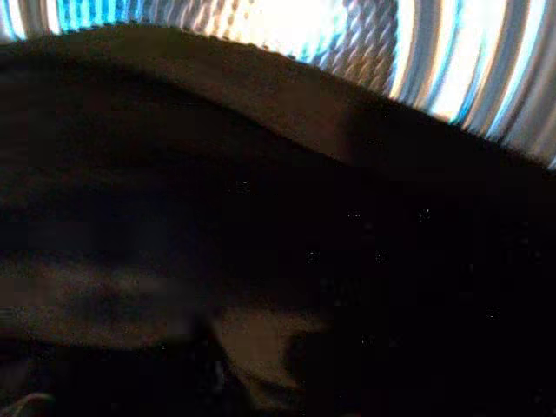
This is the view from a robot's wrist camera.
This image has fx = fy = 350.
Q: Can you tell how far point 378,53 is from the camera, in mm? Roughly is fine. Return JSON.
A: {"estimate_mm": 340}
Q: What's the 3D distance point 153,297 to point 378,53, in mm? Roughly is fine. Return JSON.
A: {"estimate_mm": 330}
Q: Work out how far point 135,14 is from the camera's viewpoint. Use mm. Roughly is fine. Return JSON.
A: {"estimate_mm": 345}
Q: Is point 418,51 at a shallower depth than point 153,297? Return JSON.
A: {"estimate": false}
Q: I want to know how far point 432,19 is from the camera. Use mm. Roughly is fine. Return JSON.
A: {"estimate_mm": 323}
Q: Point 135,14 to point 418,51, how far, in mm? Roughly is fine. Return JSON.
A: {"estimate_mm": 277}
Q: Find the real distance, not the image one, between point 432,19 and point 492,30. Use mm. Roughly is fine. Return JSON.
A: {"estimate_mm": 52}
